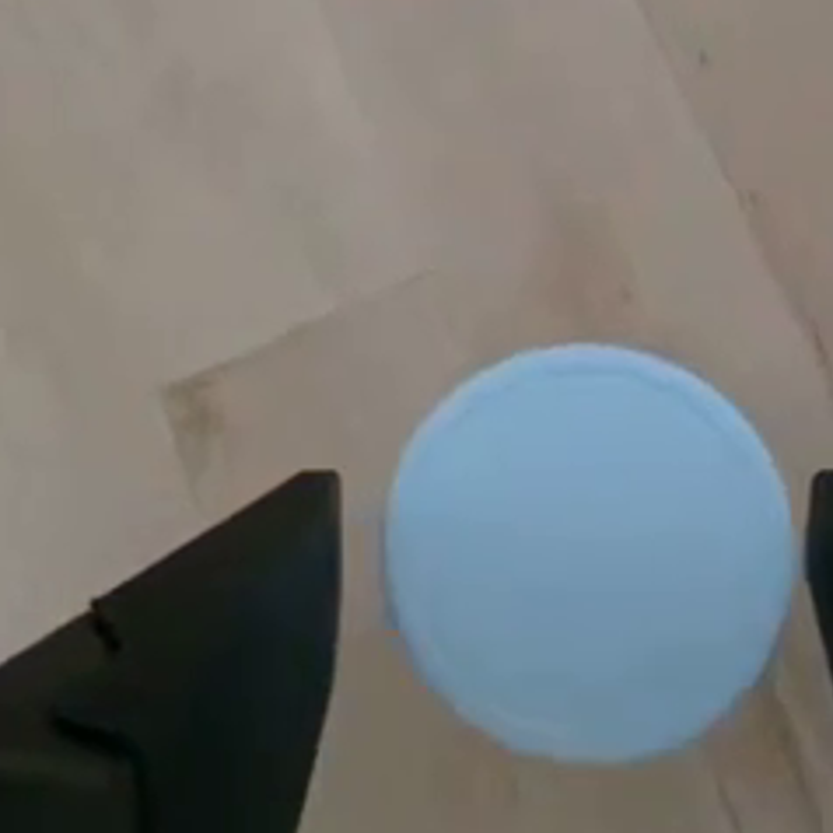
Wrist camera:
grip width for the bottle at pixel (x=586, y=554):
3.6 centimeters
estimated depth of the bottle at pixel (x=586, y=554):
9.8 centimeters
